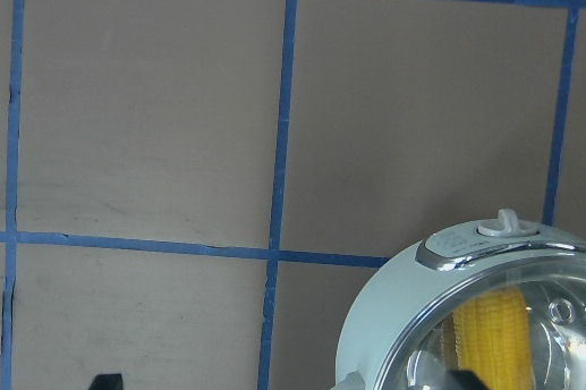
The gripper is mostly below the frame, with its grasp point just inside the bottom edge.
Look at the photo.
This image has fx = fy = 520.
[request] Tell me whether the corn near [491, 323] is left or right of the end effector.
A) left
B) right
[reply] B)
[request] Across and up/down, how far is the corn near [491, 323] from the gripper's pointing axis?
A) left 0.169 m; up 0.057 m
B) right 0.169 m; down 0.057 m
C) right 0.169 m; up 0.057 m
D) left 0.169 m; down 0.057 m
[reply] B)
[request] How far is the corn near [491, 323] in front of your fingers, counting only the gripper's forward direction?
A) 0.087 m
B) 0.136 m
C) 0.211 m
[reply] C)
